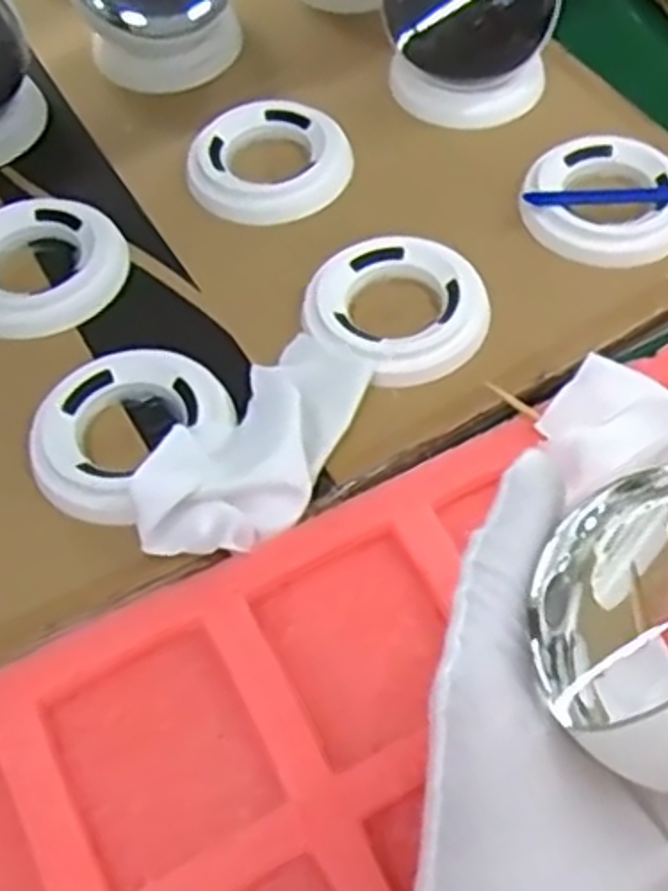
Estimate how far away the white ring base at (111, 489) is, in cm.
35.8
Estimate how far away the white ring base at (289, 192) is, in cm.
43.9
